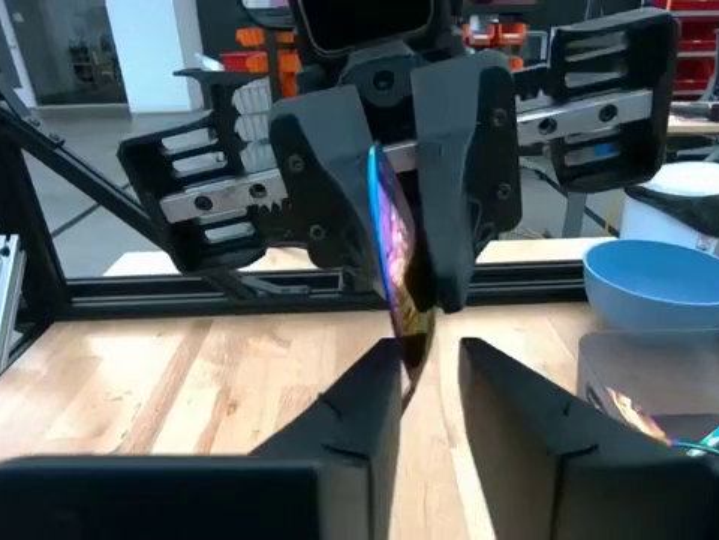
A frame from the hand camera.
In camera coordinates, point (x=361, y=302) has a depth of 55.7cm.
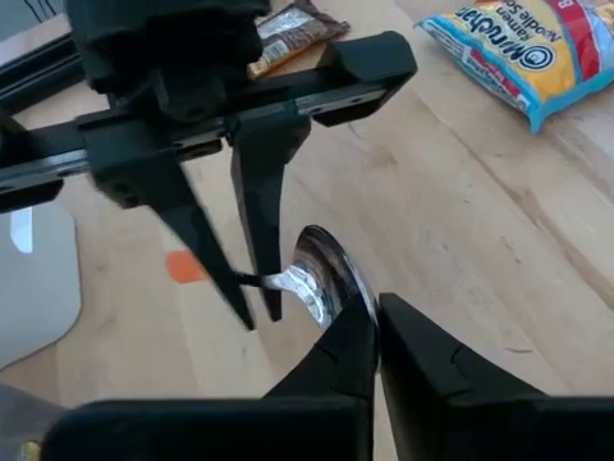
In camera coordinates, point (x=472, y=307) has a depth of 23.5cm.
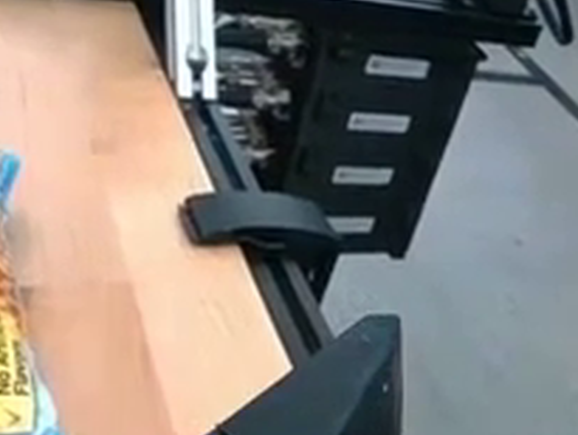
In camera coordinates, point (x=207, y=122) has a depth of 43.7cm.
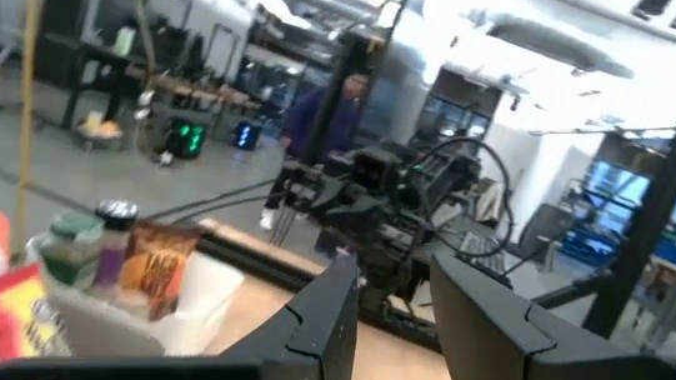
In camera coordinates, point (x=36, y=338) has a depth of 29.6cm.
